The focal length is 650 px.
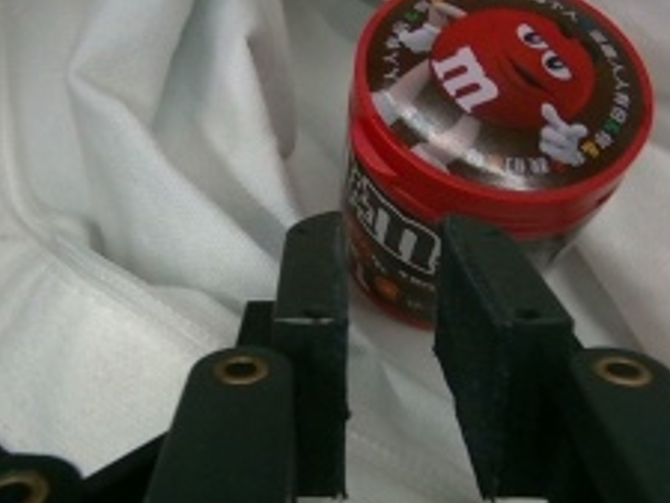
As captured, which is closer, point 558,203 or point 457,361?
point 457,361

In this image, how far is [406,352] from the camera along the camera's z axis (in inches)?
7.07

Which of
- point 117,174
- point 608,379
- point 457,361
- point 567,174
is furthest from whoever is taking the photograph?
point 117,174

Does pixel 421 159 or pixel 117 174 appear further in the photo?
pixel 117 174

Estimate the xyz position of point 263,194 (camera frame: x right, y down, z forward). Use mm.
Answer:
(-17, -14, 157)

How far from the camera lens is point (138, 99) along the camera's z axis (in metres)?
0.158

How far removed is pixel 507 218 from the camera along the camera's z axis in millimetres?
126

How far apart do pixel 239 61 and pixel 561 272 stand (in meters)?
0.110

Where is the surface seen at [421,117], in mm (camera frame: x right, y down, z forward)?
(17, -27, 127)

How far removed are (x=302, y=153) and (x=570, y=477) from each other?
0.156m

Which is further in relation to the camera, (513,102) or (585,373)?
(513,102)

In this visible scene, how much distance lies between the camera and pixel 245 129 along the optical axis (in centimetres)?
16.2

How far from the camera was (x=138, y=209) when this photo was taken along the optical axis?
5.89 inches

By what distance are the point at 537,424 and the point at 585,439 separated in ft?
0.037

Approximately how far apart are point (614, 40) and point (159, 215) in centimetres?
10.9

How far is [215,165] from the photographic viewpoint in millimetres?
163

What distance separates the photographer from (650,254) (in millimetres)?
171

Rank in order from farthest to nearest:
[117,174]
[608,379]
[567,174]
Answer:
[117,174], [567,174], [608,379]

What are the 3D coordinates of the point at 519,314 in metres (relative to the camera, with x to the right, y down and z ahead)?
(0.022, 0.007, 0.077)

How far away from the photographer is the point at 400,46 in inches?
5.33

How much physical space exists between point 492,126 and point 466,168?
0.011 meters

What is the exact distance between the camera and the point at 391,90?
130 mm

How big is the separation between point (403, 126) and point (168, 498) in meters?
0.090
